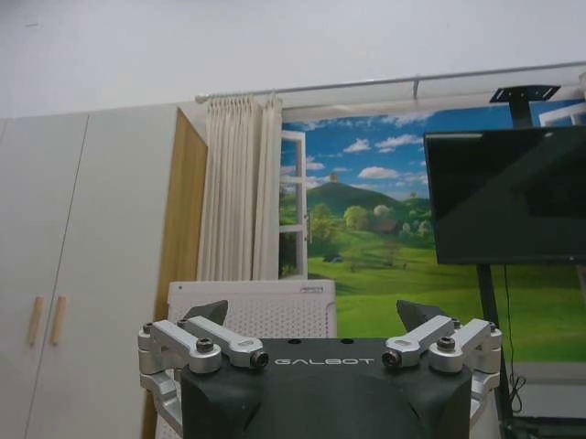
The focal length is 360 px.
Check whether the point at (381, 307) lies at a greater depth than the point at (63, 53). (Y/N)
N

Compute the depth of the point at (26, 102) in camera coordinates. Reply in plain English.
The point at (26, 102) has a depth from the camera of 7.3 feet.

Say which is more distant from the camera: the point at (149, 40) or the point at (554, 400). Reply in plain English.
For the point at (149, 40) versus the point at (554, 400), the deeper object is the point at (149, 40).

